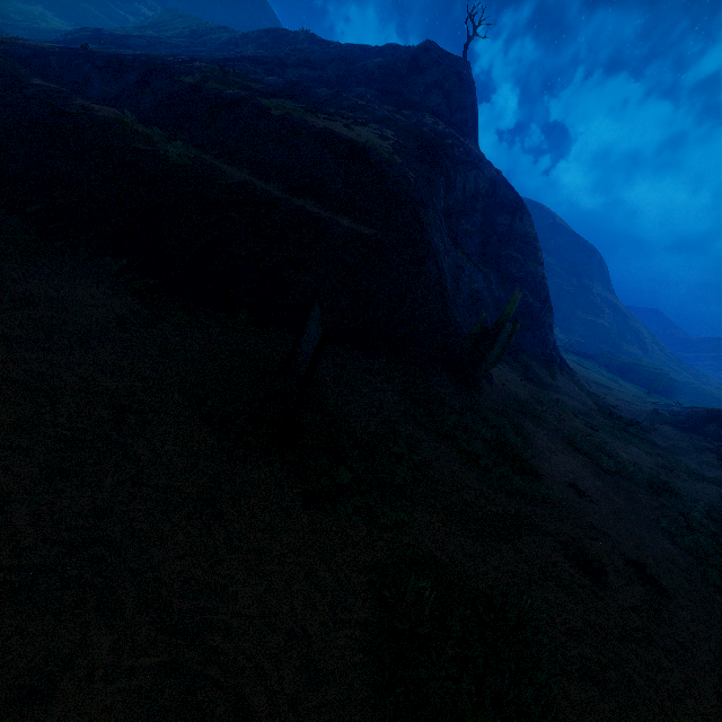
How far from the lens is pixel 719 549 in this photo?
9.98m

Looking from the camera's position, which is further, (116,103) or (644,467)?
(116,103)

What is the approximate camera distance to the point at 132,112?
16.5 metres

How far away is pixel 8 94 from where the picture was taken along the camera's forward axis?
501 inches

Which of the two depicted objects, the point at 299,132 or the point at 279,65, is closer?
the point at 299,132

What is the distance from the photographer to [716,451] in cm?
2236

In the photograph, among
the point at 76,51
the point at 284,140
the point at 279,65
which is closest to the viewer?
the point at 284,140

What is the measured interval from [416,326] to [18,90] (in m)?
16.7

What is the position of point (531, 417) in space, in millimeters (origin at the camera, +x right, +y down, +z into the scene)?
(6780, 2260, 14320)

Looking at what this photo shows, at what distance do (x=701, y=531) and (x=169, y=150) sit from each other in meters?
20.1

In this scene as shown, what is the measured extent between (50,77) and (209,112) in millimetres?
12798

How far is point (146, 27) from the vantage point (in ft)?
165

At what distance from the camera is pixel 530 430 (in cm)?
1304

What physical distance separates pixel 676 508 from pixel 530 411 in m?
5.46

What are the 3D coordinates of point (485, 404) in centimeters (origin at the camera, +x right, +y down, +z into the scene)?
(467, 163, 1352)

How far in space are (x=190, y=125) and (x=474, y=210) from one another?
19.0 m

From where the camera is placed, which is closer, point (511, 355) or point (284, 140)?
point (284, 140)

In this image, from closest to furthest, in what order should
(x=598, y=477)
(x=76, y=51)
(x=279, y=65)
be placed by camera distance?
(x=598, y=477), (x=76, y=51), (x=279, y=65)

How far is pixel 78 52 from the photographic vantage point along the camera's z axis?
2183 centimetres

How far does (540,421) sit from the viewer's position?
14.6 m

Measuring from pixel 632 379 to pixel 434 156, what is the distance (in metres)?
68.4

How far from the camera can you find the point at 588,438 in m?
15.4

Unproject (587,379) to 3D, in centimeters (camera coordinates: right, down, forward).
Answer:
(2453, 202, 3916)
